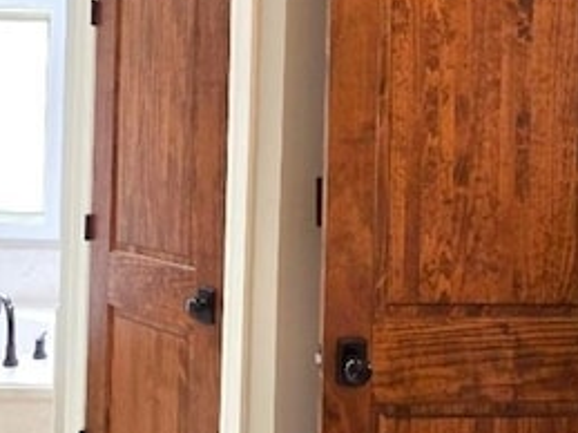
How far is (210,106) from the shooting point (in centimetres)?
194

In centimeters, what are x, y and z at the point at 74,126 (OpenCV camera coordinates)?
(-69, -29, 229)

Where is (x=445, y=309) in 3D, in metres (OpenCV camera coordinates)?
(0.33, 0.20, 1.70)

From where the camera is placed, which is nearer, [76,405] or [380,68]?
[380,68]

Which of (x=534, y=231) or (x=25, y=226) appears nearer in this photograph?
(x=534, y=231)

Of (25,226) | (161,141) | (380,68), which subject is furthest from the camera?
(25,226)

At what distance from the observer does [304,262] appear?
185 centimetres

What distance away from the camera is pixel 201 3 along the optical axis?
1.94 m

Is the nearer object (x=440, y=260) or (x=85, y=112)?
(x=440, y=260)

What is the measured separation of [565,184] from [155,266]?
109 cm

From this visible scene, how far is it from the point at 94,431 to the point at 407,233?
1.28 metres

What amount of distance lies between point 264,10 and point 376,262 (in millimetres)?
675

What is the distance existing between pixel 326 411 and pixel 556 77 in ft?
2.92

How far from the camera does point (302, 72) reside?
1.79m

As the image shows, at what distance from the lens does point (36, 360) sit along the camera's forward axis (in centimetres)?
290

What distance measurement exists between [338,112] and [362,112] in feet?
0.17

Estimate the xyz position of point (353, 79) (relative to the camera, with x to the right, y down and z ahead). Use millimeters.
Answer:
(137, -301, 1605)

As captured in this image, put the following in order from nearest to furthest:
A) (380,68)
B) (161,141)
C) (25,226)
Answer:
(380,68), (161,141), (25,226)

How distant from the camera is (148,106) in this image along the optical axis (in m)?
2.10

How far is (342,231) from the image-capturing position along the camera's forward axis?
1634 mm

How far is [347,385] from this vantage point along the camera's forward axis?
1.66 metres

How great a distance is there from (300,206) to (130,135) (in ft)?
2.06

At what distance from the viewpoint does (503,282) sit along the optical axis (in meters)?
1.72
